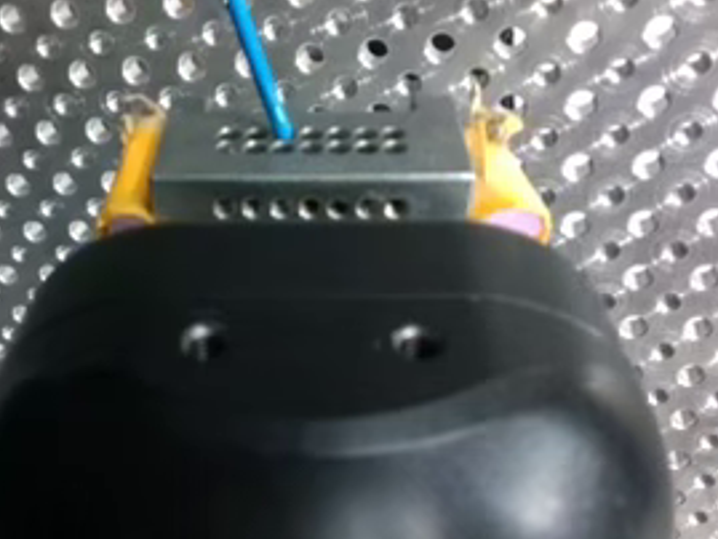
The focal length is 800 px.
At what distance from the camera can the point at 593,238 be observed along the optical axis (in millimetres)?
262

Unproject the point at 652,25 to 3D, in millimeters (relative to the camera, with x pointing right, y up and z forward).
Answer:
(80, 67, 230)

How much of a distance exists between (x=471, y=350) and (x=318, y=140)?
0.160 ft

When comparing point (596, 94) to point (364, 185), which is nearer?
point (364, 185)

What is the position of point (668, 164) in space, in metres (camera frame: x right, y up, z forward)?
(0.091, 0.031, 0.247)

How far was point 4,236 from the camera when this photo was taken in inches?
11.70

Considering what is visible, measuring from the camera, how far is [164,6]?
246 millimetres

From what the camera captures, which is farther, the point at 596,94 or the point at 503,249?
the point at 596,94

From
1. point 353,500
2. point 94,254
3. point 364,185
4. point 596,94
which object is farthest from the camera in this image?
point 596,94

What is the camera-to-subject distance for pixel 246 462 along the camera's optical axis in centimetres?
6.1

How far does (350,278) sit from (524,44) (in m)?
0.180

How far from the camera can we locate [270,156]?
107 mm

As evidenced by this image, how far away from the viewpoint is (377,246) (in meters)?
0.082

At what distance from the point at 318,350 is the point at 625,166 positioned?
0.662 feet

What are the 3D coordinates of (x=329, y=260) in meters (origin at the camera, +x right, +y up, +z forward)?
(-0.003, 0.001, 0.080)

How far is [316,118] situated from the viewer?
11.4cm

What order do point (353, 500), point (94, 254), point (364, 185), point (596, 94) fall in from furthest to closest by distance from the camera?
point (596, 94) → point (364, 185) → point (94, 254) → point (353, 500)

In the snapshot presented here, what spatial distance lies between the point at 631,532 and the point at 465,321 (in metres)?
0.022

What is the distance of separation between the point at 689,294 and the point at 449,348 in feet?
0.713

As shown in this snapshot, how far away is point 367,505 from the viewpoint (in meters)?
0.061

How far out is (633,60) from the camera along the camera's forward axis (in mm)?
235

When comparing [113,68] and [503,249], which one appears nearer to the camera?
[503,249]

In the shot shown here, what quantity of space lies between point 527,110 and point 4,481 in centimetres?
20.7
